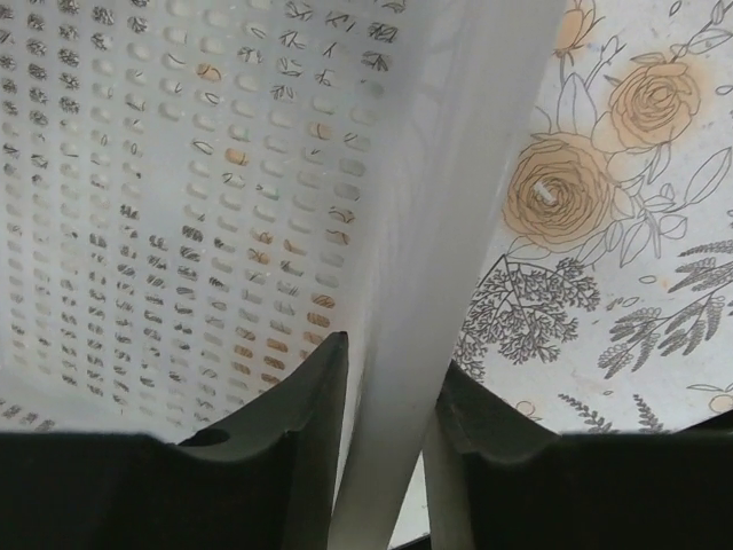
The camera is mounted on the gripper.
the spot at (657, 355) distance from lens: 18.0 cm
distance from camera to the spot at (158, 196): 20.0 cm
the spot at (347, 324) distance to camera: 20.0 cm
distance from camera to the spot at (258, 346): 21.3 cm
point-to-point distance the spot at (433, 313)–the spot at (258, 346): 13.3 cm
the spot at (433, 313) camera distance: 9.6 cm
